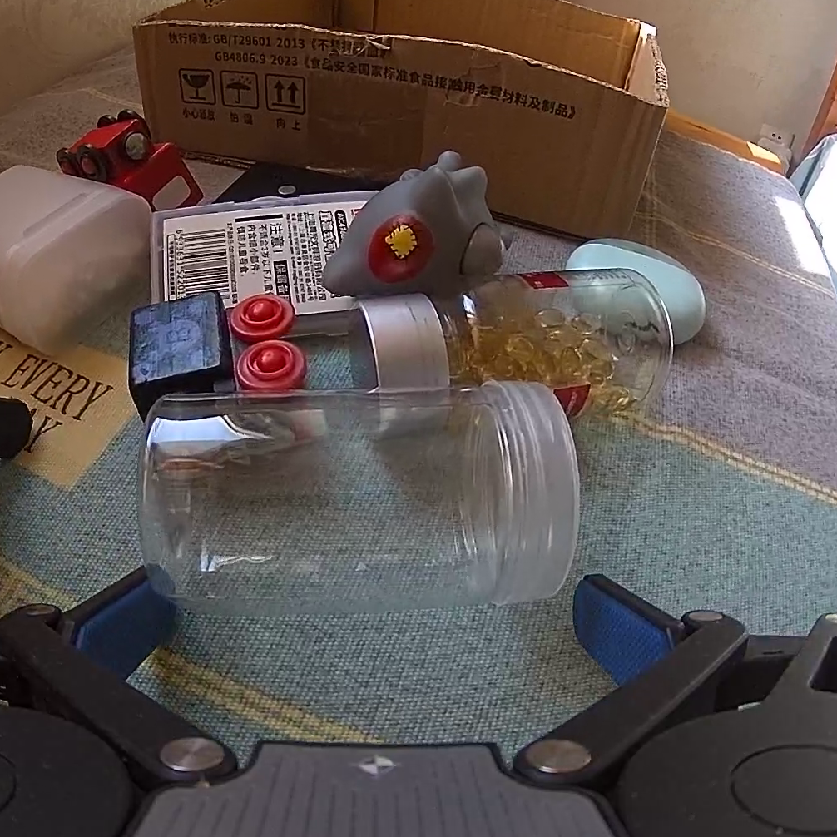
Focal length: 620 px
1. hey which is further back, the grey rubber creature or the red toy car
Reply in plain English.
The red toy car.
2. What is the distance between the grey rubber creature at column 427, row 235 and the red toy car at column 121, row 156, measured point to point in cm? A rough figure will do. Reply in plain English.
Estimated: 13 centimetres.
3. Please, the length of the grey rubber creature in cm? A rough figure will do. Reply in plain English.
I'd guess 5 centimetres.
